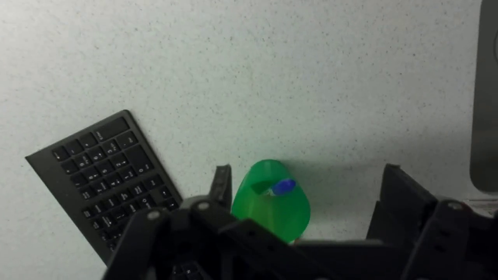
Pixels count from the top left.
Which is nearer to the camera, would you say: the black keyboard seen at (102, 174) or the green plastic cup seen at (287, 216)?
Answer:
the green plastic cup
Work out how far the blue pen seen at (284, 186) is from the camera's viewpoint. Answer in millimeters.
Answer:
Looks like 271 millimetres.
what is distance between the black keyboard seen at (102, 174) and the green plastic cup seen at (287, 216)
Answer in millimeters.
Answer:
227 millimetres
